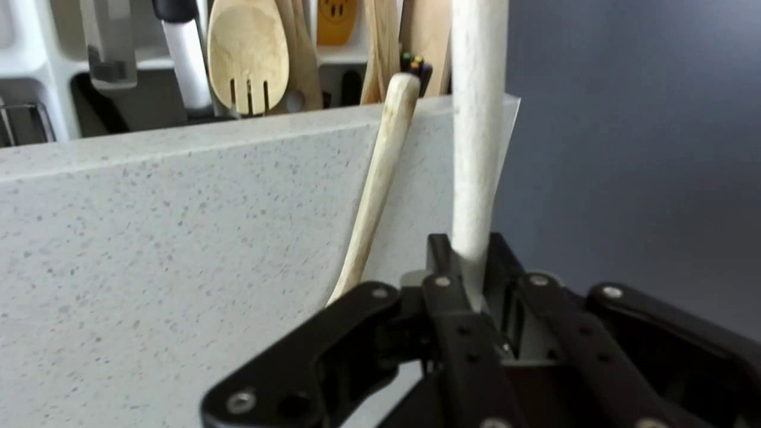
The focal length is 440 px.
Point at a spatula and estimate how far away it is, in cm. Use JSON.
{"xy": [247, 34], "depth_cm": 32.9}
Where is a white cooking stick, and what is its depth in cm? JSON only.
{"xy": [402, 93], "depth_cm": 29.5}
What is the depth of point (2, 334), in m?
0.212
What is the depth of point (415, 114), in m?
0.339
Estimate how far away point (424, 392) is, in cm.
8.7
